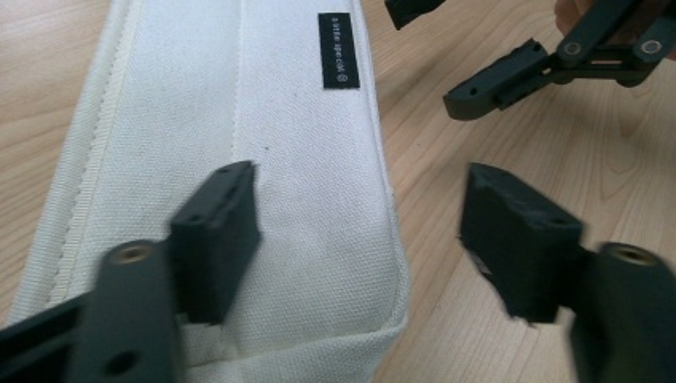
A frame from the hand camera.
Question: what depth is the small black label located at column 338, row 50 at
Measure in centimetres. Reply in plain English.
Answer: About 11.8 cm from the camera.

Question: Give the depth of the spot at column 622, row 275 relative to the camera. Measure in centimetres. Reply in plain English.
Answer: 6.1 cm.

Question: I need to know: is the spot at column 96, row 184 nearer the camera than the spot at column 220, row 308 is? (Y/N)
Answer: N

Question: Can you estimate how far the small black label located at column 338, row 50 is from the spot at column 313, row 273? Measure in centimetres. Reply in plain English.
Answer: About 7.6 cm apart.

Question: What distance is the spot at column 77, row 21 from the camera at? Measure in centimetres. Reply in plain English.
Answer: 16.7 cm or so.

